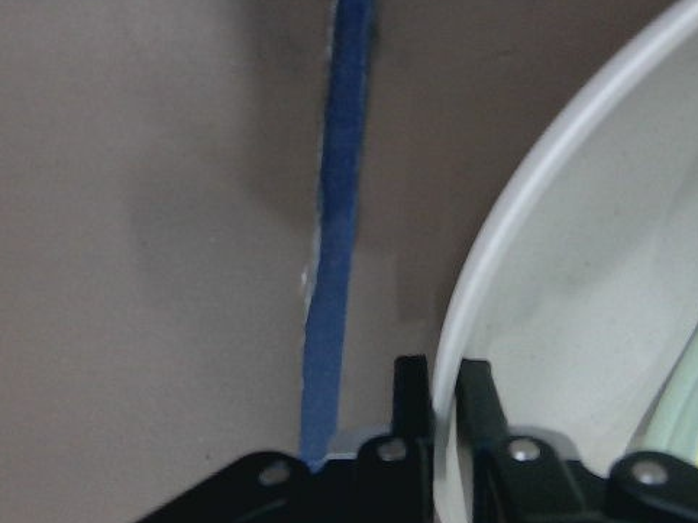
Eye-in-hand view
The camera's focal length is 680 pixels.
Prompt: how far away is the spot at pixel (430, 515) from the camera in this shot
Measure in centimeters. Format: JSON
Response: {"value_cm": 10.9}

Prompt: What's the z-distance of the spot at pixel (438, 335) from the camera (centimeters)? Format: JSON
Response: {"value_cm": 17.7}

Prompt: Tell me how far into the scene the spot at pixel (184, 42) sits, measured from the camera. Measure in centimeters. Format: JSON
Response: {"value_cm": 12.9}

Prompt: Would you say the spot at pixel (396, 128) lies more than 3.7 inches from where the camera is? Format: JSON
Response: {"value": true}

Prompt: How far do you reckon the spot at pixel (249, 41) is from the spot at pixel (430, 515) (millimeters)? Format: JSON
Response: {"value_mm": 91}

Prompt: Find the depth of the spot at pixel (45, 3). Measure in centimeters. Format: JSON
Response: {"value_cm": 12.2}

